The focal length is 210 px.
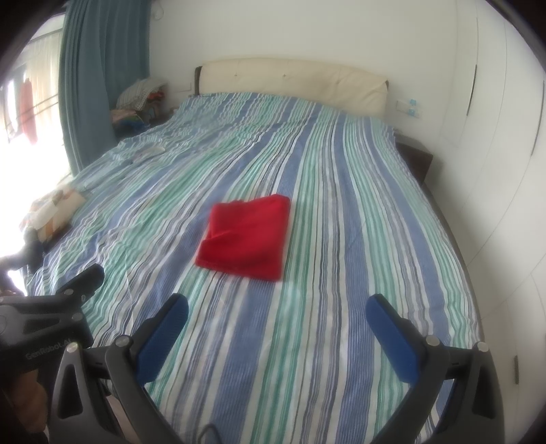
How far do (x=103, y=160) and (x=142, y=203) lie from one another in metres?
0.707

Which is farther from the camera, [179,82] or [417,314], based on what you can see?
[179,82]

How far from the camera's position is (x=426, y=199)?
703 mm

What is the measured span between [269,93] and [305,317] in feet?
5.300

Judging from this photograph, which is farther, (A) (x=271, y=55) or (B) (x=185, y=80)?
(B) (x=185, y=80)

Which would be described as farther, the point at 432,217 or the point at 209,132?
the point at 209,132

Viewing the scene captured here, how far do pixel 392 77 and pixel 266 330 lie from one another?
1948 millimetres

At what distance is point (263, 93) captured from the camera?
1385 millimetres

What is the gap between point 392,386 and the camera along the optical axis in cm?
25.9

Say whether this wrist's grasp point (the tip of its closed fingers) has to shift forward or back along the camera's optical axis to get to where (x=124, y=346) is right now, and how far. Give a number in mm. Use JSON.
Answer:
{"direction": "back", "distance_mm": 70}

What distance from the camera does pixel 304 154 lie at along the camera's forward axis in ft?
2.953

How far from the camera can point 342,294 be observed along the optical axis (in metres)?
0.410

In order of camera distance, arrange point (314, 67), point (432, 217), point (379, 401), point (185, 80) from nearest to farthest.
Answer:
point (379, 401)
point (432, 217)
point (314, 67)
point (185, 80)

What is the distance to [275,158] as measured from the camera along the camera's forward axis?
2.765 ft

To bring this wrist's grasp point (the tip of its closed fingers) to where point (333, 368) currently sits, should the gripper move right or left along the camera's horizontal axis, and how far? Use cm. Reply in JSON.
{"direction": "right", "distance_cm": 9.8}

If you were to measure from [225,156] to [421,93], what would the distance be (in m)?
1.727

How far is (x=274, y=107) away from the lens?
131.1cm

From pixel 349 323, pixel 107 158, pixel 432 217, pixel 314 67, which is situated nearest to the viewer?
pixel 349 323

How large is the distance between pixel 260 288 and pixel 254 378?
0.180 metres

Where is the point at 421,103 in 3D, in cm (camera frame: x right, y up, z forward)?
(125.7, 113.3, 121.3)

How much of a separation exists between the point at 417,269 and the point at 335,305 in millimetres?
247

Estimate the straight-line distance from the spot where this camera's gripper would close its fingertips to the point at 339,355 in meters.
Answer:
0.277

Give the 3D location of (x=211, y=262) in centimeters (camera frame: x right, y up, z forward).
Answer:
(-13.8, -5.8, 44.0)

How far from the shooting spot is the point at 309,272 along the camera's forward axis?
1.476 ft

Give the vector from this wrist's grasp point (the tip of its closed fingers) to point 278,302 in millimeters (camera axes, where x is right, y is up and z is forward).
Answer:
(4, -93, 263)

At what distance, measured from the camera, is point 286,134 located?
111.9cm

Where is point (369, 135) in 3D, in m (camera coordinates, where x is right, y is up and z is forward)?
(0.594, 0.633, 1.137)
